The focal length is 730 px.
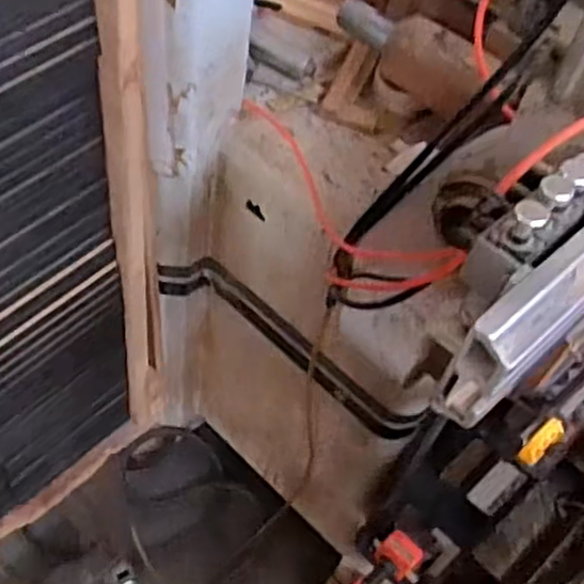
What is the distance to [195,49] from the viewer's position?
0.96 metres

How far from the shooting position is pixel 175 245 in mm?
1221

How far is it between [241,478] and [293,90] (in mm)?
953

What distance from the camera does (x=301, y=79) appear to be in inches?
45.42

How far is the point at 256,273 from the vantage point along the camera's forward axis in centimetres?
120.0

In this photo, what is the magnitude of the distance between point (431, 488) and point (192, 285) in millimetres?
577

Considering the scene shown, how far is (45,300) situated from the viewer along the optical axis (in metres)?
0.68

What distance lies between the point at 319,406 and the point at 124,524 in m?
0.52

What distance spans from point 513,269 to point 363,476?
923 millimetres

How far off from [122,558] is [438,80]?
43.07 inches

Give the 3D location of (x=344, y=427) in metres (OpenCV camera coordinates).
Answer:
(0.089, 0.241, 1.271)

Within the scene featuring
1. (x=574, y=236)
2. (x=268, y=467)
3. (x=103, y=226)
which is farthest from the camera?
(x=268, y=467)

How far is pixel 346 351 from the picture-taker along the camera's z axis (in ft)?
3.71

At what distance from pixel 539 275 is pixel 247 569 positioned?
1.26 metres

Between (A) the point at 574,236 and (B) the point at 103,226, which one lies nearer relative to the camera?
(A) the point at 574,236

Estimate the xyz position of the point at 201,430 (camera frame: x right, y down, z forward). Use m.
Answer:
(-0.222, 0.341, 1.741)

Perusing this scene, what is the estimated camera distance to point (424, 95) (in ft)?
3.23

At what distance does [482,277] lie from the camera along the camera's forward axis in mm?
461

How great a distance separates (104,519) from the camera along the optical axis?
1.47 m

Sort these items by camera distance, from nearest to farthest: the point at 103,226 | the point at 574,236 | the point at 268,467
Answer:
1. the point at 574,236
2. the point at 103,226
3. the point at 268,467

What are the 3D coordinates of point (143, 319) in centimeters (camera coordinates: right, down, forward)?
(-16.7, 3.3, 81.1)
